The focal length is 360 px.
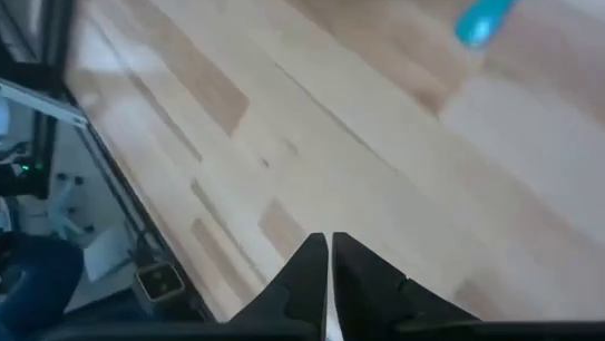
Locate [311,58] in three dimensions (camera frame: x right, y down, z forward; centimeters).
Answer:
(0.7, -8.5, 28.1)

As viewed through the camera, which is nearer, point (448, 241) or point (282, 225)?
point (448, 241)

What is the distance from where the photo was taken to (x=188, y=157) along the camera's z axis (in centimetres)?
39.7

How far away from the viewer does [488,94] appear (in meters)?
0.21

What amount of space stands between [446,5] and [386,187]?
4.63 inches

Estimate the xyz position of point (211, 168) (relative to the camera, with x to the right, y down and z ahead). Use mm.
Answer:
(-95, -2, 375)

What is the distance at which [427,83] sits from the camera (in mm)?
228

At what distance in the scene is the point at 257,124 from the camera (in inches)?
12.79

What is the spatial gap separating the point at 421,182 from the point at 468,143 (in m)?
0.04

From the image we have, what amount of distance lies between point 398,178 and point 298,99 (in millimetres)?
104

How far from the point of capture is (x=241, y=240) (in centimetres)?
35.6

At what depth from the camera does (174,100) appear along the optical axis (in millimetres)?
404

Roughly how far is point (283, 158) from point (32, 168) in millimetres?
639

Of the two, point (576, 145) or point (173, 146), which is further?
point (173, 146)

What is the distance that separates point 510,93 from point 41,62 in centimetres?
69.1

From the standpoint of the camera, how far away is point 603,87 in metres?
0.18

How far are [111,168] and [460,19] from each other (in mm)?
495

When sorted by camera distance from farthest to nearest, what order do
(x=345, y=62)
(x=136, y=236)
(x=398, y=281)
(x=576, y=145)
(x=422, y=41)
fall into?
(x=136, y=236)
(x=345, y=62)
(x=422, y=41)
(x=576, y=145)
(x=398, y=281)

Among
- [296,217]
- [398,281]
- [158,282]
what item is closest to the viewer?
[398,281]

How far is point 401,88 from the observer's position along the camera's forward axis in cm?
23.8

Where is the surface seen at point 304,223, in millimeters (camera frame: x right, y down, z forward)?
(2, 44, 301)

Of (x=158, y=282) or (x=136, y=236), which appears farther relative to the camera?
(x=136, y=236)

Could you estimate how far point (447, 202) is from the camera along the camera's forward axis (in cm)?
22.6
